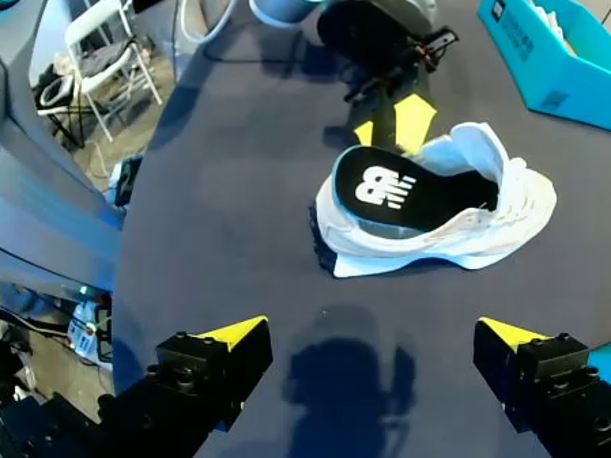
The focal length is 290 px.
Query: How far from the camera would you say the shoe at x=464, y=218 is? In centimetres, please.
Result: 19.6 cm
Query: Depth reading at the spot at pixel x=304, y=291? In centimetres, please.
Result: 30.6 cm
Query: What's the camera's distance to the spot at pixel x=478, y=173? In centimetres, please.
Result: 21.6 cm
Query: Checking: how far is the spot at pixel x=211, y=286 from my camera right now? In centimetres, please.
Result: 32.4 cm
